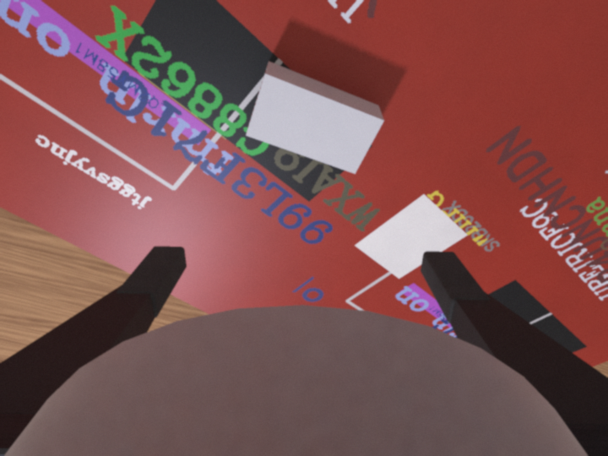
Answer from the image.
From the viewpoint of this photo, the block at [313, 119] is 167 millimetres away.
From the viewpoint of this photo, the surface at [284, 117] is 167 millimetres away.
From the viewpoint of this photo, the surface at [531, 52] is 165 millimetres away.
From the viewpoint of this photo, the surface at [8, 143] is 195 millimetres away.
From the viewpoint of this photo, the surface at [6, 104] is 182 millimetres away.
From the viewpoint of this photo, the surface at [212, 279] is 257 millimetres away.
